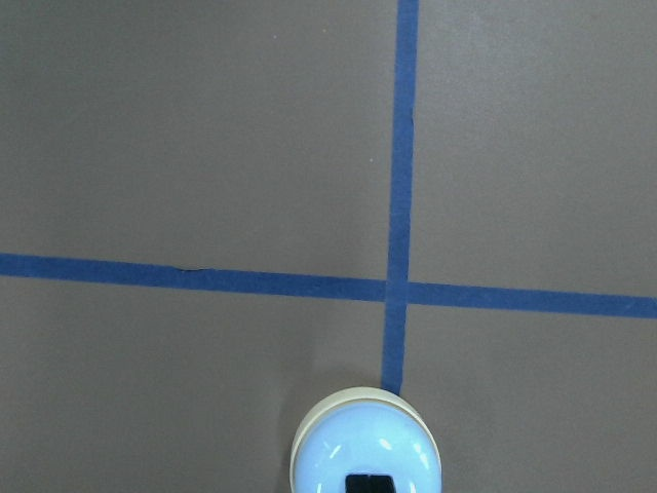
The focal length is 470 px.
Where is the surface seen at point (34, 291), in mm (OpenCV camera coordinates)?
(-129, 20, 207)

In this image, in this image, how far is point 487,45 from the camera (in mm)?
218

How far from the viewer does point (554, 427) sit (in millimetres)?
213

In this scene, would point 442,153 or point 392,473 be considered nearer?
point 392,473

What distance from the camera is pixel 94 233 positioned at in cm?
20.9

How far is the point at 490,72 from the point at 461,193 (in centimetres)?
5.8

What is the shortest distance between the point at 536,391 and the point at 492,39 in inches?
6.39

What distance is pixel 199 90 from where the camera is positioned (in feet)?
0.70

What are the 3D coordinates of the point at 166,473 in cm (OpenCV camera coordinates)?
(-7.0, 10.0, 20.6)

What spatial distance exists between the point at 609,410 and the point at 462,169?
0.13 metres

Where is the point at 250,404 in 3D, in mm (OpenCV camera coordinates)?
(-34, 70, 208)

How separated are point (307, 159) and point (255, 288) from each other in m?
0.06

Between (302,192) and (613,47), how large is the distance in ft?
0.53

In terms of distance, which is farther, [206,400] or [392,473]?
[206,400]

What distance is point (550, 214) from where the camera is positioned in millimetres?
217

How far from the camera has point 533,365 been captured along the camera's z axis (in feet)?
0.70

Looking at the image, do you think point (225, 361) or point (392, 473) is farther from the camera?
point (225, 361)

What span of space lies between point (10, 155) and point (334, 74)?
148 millimetres

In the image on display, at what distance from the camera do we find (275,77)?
0.21 m

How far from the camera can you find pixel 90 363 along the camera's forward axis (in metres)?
0.21

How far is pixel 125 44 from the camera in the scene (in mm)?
212
